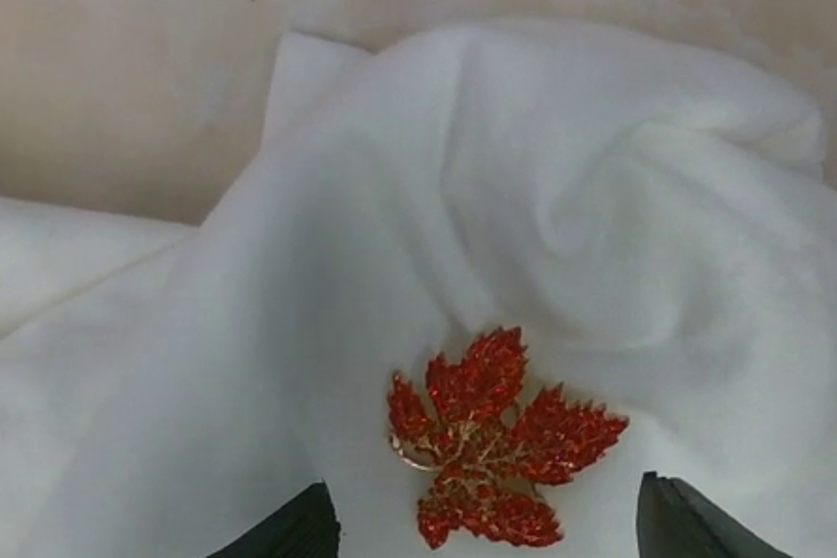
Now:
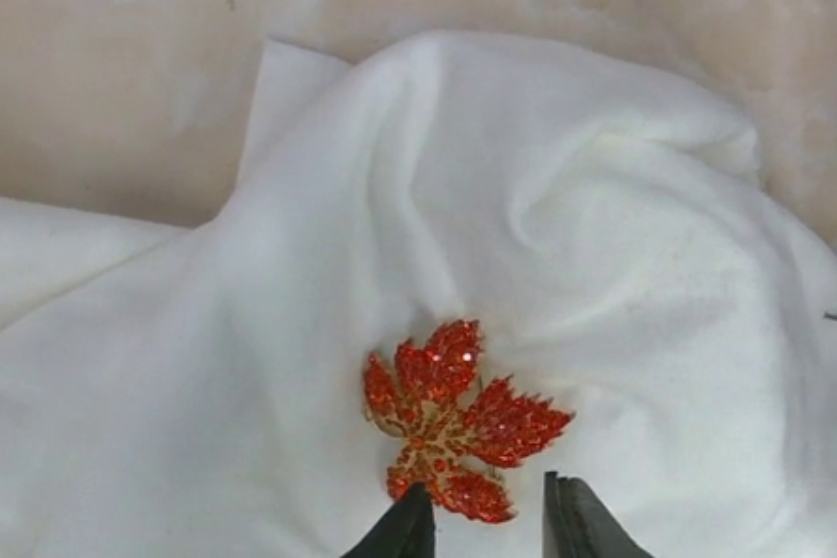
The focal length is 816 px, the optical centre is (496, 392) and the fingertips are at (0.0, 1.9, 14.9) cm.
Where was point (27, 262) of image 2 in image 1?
[28, 265]
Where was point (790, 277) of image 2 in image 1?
out of view
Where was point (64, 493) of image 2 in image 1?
[46, 502]
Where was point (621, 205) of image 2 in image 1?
[668, 204]
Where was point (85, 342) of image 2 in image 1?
[84, 349]
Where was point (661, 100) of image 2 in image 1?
[711, 86]
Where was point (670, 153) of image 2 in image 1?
[722, 144]
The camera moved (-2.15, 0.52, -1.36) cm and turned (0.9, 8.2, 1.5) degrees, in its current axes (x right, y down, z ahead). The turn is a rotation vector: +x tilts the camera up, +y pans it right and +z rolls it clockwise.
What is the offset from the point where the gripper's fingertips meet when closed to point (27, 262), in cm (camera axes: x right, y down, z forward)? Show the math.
Same point in image 1: (28, 265)
Lens distortion: small
With the camera's turn undone = (28, 265) rotated by (-0.9, -8.2, -1.5) degrees = (-144, 281)
Parallax in x = -144 - 27 = -171 px
Pixels from centre = -144 - 496 = -640 px
Depth = (focal length · move right - pixels from centre · move ahead) / parallax = (816 · (-2.15) - (-640) · (-1.36)) / (-171) = (-1754.4 - 870.4) / (-171) = -2624.8 / (-171) = 15.3 cm
Right of the camera = (x - centre x) · depth / focal length = (27 - 496) · 15.3 / 816 = -8.8 cm
Down from the camera = (y - centre y) · depth / focal length = (262 - 392) · 15.3 / 816 = -2.4 cm
From the fingertips = (right, down, depth) - fingertips = (-8.8, -2.4, 15.3) - (0.0, 1.9, 14.9) = (-8.8, -4.3, 0.4) cm
Is that point where the fingertips would close? no
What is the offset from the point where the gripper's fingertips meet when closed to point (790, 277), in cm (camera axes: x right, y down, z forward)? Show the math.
Same point in image 1: out of view, so can't triangulate
Estimated depth ≈ 19.6 cm
Right of the camera = (x - centre x) · depth / focal length = (790 - 496) · 19.6 / 816 = 7.1 cm
Down from the camera = (y - centre y) · depth / focal length = (277 - 392) · 19.6 / 816 = -2.8 cm
From the fingertips = (right, down, depth) - fingertips = (7.1, -2.8, 19.6) - (0.0, 1.9, 14.9) = (7.1, -4.7, 4.7) cm
Is that point where the fingertips would close? no
